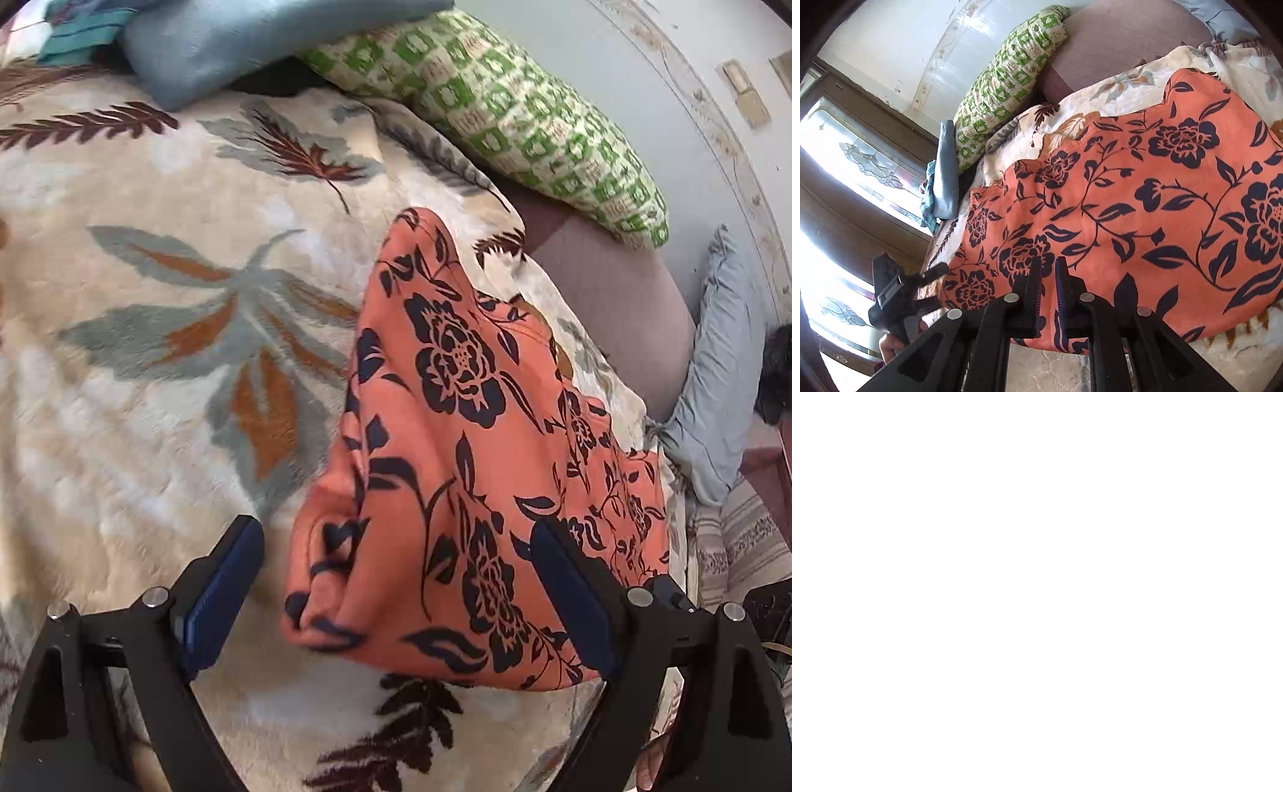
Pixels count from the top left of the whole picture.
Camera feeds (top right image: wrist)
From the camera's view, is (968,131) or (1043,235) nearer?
(1043,235)

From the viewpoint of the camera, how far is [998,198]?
0.990ft

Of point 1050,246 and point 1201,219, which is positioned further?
point 1050,246

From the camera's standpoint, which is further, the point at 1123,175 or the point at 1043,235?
the point at 1043,235

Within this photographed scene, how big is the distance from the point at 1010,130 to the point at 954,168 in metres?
0.222

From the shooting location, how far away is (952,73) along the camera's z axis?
0.687 metres

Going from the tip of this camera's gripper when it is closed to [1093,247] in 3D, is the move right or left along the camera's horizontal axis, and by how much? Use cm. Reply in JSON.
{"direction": "right", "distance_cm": 4.0}

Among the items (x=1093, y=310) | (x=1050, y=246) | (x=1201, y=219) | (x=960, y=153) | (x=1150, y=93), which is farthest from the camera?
(x=960, y=153)

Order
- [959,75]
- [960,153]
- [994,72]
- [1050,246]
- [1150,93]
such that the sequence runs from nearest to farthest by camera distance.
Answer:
[1050,246]
[1150,93]
[994,72]
[960,153]
[959,75]

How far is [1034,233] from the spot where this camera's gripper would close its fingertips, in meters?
0.081

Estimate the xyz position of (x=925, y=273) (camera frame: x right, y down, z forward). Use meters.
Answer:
(-0.165, 0.084, 0.207)

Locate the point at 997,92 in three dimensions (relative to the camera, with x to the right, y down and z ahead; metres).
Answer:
(-0.127, -0.323, 0.411)

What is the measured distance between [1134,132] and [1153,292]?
0.171 meters

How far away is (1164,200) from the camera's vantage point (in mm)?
126

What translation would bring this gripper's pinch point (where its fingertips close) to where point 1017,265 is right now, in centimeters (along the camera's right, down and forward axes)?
(-3.0, 2.1, 6.4)

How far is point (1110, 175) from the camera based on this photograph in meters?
0.170

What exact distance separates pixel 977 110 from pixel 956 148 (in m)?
0.149

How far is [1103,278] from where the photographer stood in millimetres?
130

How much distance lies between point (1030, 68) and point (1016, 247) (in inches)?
16.96

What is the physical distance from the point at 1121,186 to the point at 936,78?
44.93 inches

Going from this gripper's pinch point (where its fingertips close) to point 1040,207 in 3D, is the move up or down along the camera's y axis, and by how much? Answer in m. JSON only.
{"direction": "up", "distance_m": 0.043}

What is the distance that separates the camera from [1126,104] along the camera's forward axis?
25.2cm

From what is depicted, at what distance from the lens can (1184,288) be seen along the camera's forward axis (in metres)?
0.087

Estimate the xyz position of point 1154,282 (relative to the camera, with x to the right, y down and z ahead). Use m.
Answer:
(0.074, 0.047, 0.103)

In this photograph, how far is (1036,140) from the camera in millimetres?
393

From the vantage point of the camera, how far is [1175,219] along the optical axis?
115 mm

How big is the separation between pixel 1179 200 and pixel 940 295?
1.118 ft
